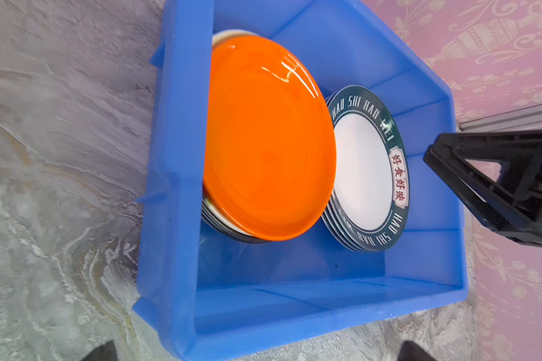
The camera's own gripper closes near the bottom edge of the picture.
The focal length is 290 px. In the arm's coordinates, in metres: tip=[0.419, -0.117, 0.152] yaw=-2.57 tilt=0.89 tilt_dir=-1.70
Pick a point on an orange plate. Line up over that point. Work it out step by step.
Orange plate: at (270, 140)
Where the gripper would land: (196, 332)
Offset right in the image ≈ 0.095 m
Offset up in the image ≈ 0.116 m
Image right, in the arm's axes = (cos(yaw), sin(yaw)) = (cos(-2.57), sin(-2.57)) = (-0.841, -0.541)
Image up, in the arm's axes = (-sin(yaw), cos(yaw)) = (0.541, -0.841)
Move = offset right × image right + offset up × image up = 0.095 × (-0.841, -0.541) + 0.116 × (0.541, -0.841) = (-0.017, -0.149) m
New position = tip + move = (0.419, -0.117) + (-0.017, -0.149) = (0.402, -0.266) m
Distance to move = √((-0.017)² + (-0.149)²) = 0.150 m
Already lined up (within 0.02 m)? 0.150 ≥ 0.02, so no
